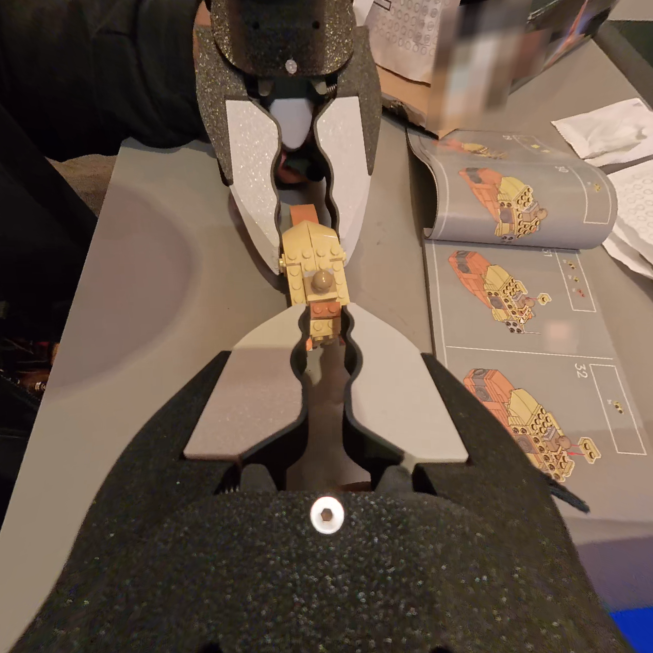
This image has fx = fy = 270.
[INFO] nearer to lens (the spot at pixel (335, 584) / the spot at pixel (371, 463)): the spot at pixel (335, 584)
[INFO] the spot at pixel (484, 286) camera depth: 205 mm
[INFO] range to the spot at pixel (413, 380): 85 mm
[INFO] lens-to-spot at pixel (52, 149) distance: 262 mm
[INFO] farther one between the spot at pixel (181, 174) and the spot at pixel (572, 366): the spot at pixel (181, 174)
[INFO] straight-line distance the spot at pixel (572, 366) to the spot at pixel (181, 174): 340 mm
